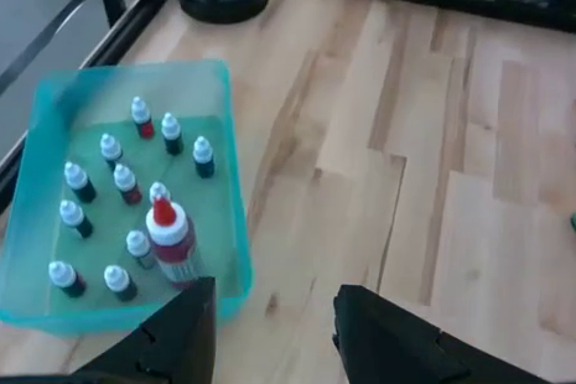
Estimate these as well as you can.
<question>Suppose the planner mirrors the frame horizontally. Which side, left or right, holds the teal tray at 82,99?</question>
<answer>right</answer>
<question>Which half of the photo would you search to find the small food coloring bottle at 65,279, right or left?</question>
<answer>left</answer>
